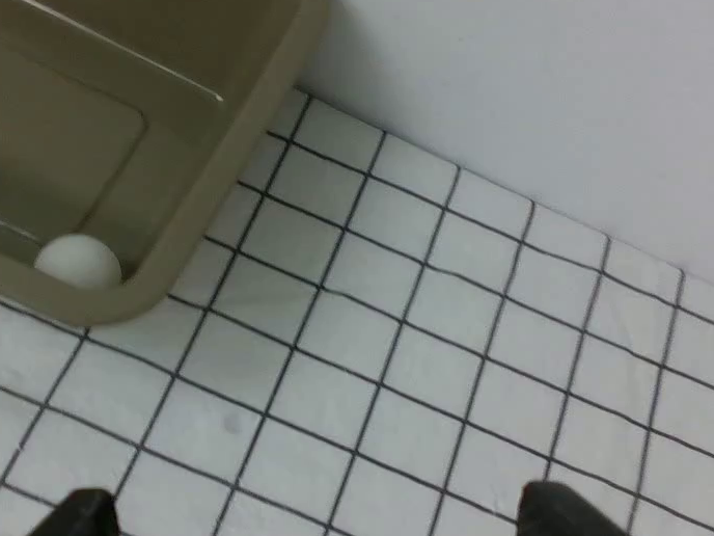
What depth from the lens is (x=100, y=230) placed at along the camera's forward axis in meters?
0.473

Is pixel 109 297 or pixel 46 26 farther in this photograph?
pixel 46 26

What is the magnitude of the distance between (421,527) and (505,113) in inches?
8.82

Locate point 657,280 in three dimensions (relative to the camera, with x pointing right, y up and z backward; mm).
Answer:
(176, -8, -570)

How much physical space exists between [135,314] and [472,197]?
0.252 m

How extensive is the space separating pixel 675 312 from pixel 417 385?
172 mm

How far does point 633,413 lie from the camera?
0.526m

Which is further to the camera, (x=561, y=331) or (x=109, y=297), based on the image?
(x=561, y=331)

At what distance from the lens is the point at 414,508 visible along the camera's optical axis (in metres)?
0.463

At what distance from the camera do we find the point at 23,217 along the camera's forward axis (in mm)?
463

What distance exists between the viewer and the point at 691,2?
43.0 cm

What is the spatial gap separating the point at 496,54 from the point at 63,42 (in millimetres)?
234

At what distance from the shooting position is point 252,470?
44.7 centimetres

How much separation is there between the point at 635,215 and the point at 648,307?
0.055 meters

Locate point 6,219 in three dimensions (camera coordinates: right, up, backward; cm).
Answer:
(-17.4, 2.4, -46.0)

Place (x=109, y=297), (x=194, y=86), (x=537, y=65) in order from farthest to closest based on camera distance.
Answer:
(x=194, y=86) > (x=537, y=65) > (x=109, y=297)

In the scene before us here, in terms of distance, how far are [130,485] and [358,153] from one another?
233 millimetres

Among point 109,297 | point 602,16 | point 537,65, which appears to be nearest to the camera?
point 109,297

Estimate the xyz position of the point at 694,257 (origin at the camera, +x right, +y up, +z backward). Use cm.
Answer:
(19.5, 0.6, -56.4)

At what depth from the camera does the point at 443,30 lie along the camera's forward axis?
1.605 feet

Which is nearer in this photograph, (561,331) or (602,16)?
(602,16)

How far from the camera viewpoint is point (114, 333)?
455 millimetres

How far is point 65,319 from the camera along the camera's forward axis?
0.359 m
